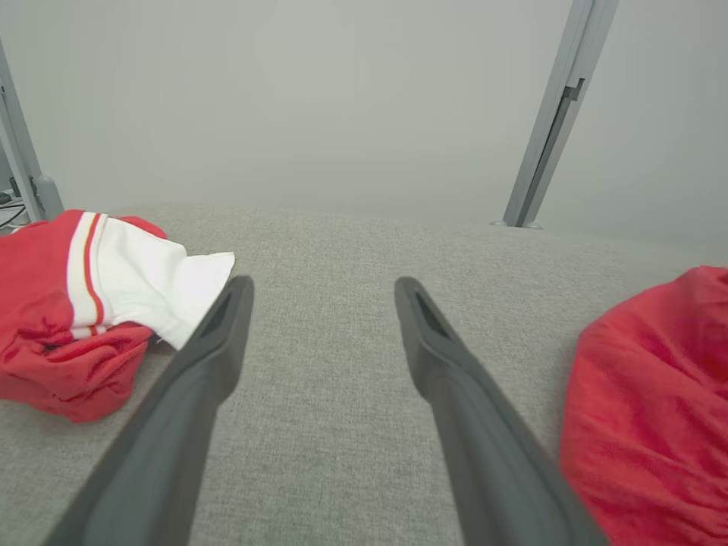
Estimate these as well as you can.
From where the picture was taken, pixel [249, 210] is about 41 cm away.
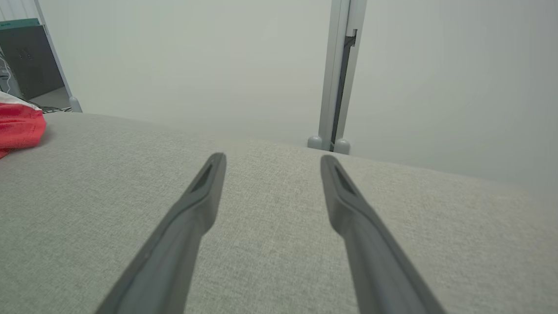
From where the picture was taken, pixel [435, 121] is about 52 cm away.
